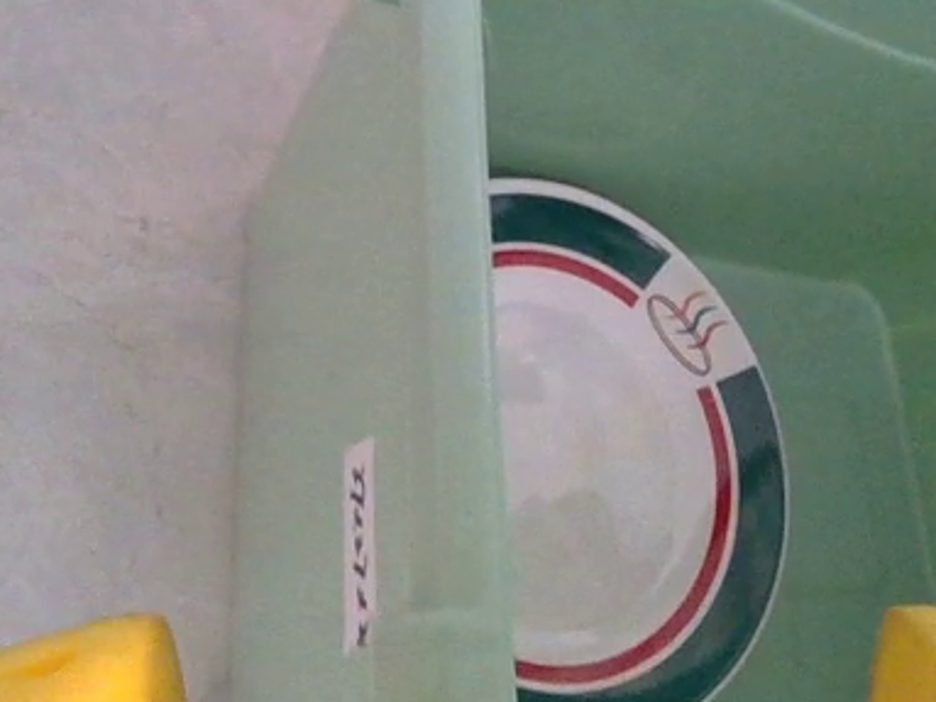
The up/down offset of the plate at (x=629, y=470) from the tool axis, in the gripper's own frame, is 11.9 centimetres down.
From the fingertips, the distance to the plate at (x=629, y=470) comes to 23.0 centimetres.
